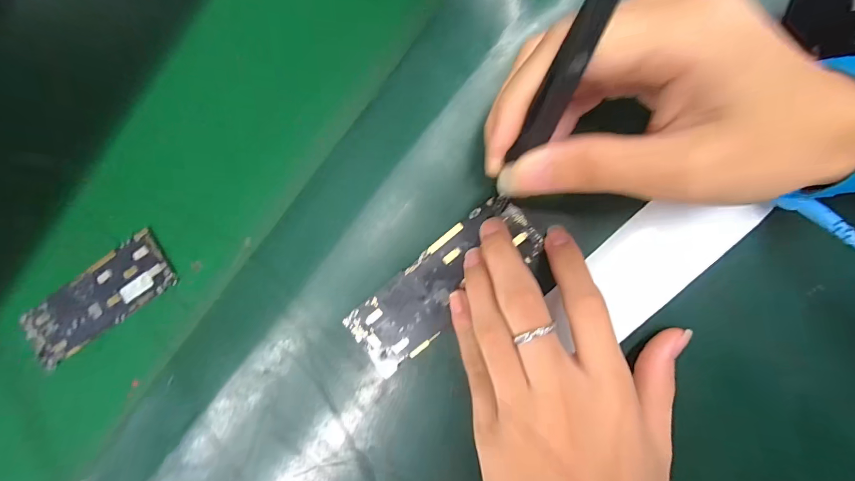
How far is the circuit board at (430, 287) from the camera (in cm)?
21.9
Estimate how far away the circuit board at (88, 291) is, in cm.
25.7
